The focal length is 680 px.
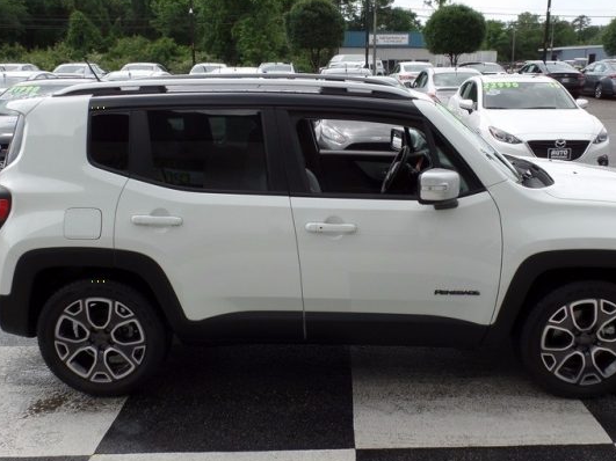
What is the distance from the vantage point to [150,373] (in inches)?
154

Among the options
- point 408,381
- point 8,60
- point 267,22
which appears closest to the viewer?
point 408,381

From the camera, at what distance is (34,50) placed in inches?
3012

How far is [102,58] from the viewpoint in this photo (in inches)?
2288

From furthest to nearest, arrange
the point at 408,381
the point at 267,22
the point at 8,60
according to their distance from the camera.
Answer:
the point at 8,60 > the point at 267,22 > the point at 408,381

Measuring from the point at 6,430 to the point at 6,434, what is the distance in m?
0.05

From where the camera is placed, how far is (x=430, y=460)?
11.0ft

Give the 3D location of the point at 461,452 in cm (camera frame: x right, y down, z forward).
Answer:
(77, 112, 341)

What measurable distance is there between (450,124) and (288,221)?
41.6 inches

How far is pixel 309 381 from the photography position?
4.18 metres

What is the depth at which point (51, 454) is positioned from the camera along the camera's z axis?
346cm

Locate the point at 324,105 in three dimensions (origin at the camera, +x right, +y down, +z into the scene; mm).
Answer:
(92, -695, 3768)

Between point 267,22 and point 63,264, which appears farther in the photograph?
point 267,22

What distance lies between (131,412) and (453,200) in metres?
2.14

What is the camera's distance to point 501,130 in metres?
9.53

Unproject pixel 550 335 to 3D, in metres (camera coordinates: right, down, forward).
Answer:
(1.36, 0.59, 3.77)

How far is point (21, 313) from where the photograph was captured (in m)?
3.91

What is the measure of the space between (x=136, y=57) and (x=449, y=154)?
198 ft

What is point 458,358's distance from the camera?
446 centimetres

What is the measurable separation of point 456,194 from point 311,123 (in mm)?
1094

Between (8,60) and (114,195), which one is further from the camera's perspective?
(8,60)

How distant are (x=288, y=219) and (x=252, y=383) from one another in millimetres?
1134

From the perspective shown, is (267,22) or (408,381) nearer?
(408,381)
